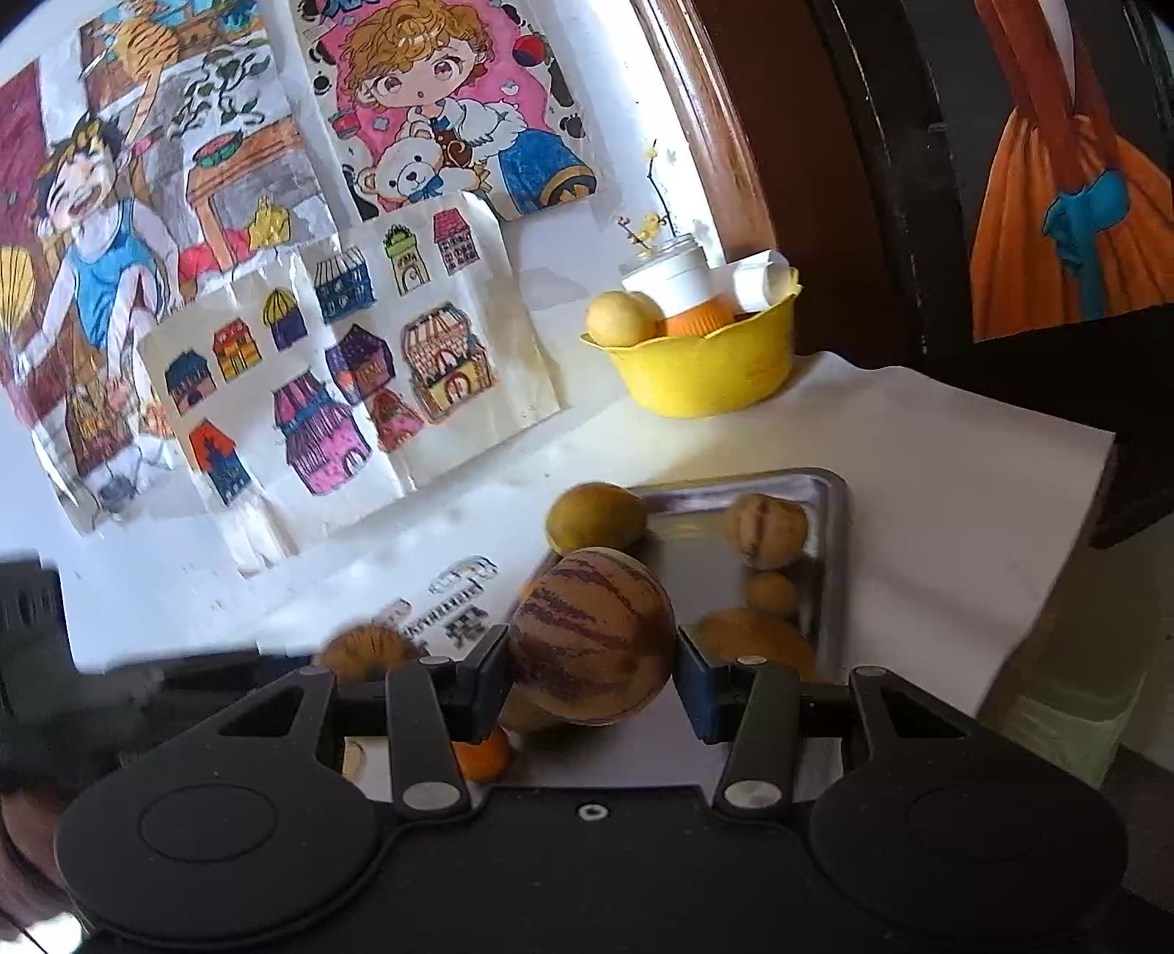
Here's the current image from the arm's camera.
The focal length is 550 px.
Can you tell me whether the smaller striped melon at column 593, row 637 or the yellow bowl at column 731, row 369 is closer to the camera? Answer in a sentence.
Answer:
In this photo, of the smaller striped melon at column 593, row 637 and the yellow bowl at column 731, row 369, the one closer to the camera is the smaller striped melon.
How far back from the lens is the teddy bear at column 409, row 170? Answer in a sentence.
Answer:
The range from the camera to the teddy bear at column 409, row 170 is 17.0 inches.
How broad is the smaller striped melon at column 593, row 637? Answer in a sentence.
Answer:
The smaller striped melon at column 593, row 637 is roughly 1.5 inches across.
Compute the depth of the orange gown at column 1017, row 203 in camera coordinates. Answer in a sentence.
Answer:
The depth of the orange gown at column 1017, row 203 is 20.2 inches.
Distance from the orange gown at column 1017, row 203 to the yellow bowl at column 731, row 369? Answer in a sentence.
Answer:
The distance from the yellow bowl at column 731, row 369 to the orange gown at column 1017, row 203 is 22.8 inches.
